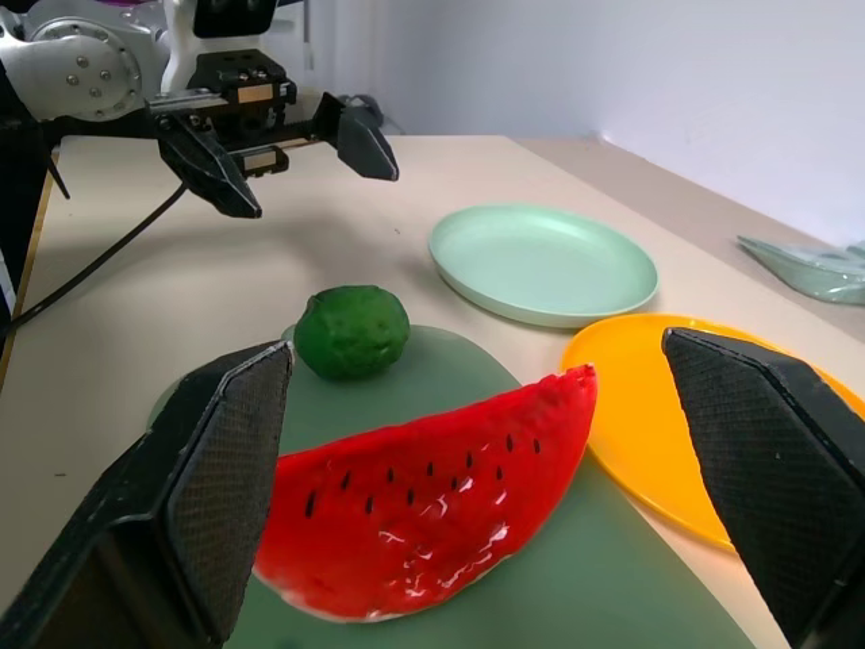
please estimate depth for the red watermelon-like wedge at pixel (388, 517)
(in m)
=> 0.191 m
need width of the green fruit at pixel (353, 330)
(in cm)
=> 6.9 cm
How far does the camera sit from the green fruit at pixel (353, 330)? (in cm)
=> 30.3 cm
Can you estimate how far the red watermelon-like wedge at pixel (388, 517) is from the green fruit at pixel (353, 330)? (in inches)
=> 5.2 in
